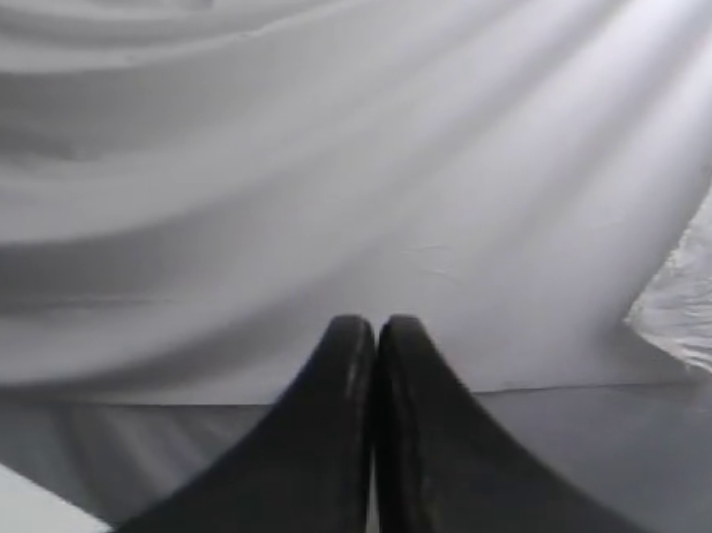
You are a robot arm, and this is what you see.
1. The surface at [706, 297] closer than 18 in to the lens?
nope
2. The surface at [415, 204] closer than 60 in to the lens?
yep
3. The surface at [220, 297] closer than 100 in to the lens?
yep
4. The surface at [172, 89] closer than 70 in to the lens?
yep
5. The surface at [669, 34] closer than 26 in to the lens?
nope
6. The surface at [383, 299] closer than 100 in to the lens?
yep
